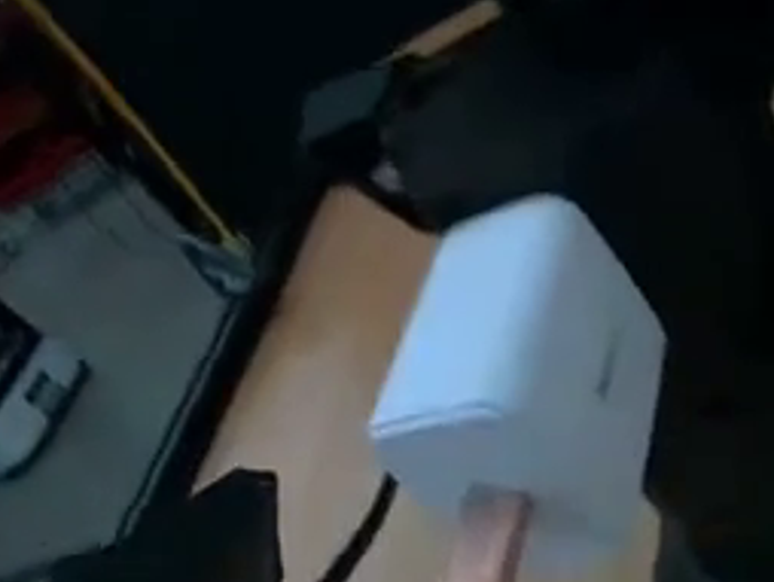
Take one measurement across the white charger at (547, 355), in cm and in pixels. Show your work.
Physical size ≈ 4.5 cm
Endpoints: (492, 494), (596, 234)
Size in the image = √((596 - 492)² + (494 - 234)²) = 280 px
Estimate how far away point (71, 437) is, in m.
3.151
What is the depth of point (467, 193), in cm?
16.1
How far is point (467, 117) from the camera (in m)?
0.174
